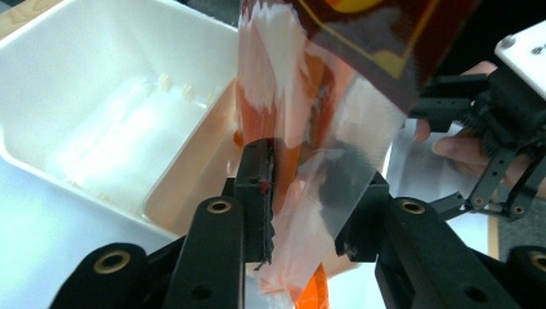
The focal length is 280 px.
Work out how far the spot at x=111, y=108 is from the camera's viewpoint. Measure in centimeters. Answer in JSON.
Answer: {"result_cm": 25.2}
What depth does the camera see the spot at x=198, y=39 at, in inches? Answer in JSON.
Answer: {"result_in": 8.6}
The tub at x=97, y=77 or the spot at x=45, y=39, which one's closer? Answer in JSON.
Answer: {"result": "spot at x=45, y=39"}
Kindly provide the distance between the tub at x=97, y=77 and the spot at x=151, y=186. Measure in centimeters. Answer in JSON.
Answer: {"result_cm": 10.1}
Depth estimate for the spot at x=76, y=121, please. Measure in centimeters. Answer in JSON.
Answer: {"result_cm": 22.8}
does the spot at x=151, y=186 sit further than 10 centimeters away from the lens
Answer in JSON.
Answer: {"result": true}
